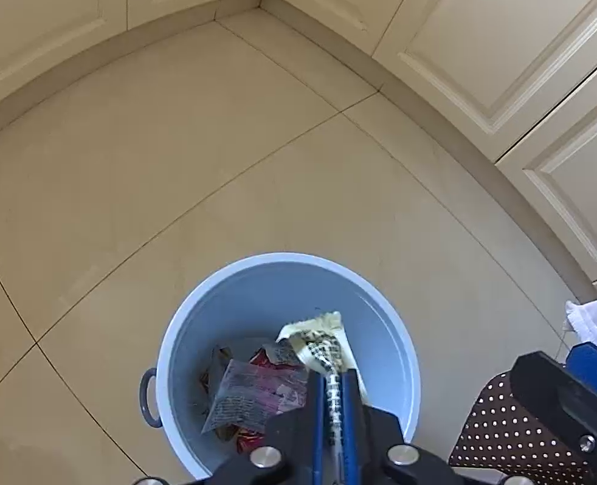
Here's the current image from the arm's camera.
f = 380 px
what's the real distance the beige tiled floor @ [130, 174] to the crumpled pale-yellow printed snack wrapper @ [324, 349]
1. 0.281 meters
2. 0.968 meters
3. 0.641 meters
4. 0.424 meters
3.
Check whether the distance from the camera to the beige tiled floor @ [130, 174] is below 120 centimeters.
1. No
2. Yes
2.
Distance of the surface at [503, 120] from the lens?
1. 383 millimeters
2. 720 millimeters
2.
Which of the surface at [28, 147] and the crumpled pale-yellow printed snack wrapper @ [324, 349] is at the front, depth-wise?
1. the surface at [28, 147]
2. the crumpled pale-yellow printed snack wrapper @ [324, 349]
2.
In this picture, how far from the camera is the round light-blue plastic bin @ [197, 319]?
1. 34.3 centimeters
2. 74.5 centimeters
1.
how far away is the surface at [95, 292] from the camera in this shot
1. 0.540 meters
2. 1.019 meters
1.
